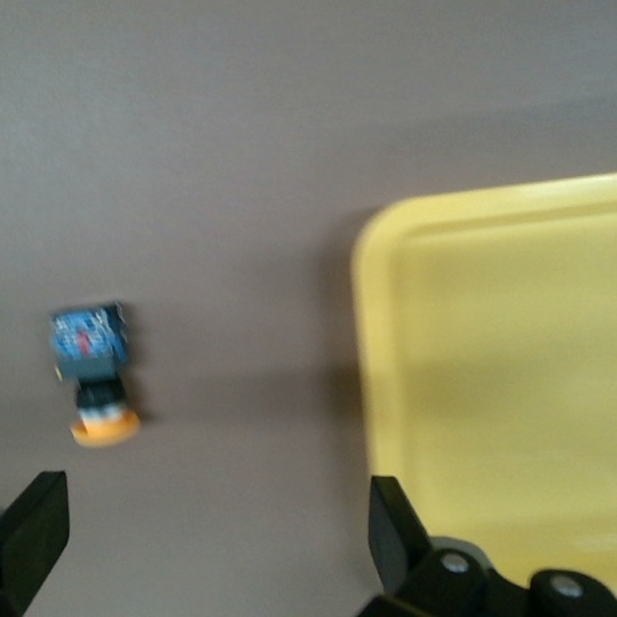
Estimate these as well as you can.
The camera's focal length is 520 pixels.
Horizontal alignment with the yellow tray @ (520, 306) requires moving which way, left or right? Horizontally, the yellow tray @ (520, 306) is offset from the gripper to the right.
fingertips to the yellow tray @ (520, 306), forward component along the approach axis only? Along where the gripper points, the separation between its tips and the yellow tray @ (520, 306) is 5.6 in.
